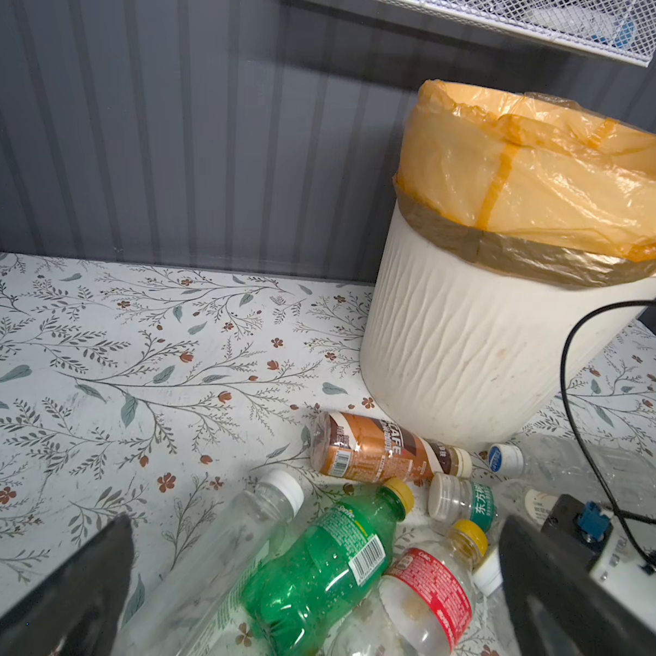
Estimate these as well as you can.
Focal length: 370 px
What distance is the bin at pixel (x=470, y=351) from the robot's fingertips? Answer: 27.6 cm
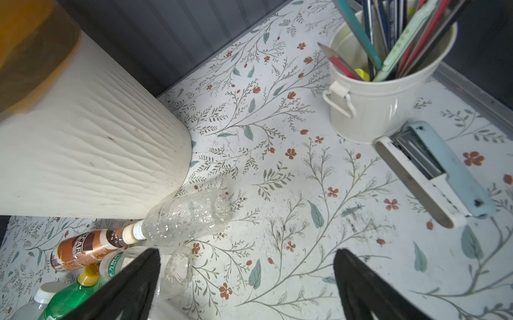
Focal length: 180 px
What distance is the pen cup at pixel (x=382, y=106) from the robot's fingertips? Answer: 18.1 cm
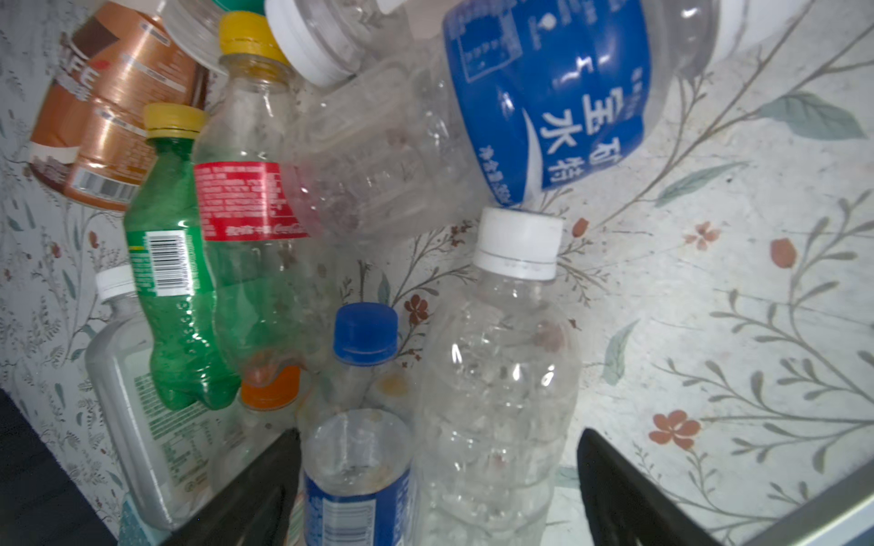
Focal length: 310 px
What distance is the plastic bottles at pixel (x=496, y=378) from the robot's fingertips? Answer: 2.9 cm
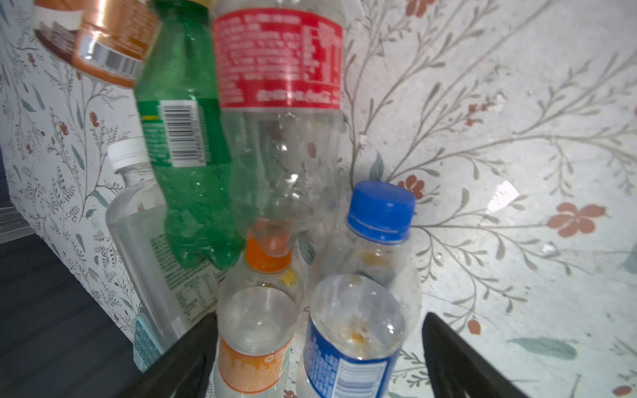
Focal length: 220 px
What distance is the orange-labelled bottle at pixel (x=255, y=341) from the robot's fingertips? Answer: 7.3 cm
